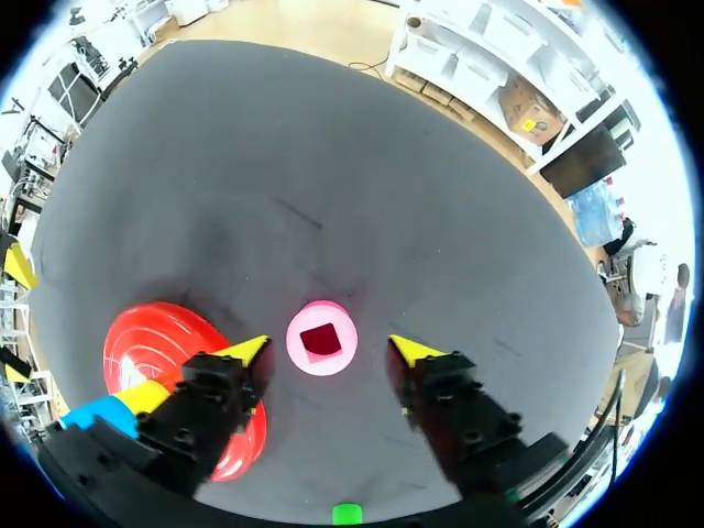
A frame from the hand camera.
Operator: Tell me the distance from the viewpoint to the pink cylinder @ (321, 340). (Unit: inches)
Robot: 4.1 inches
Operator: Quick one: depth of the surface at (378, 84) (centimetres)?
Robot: 19.3 centimetres
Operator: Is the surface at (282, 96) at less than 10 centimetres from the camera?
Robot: no
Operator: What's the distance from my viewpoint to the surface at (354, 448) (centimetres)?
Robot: 13.7 centimetres
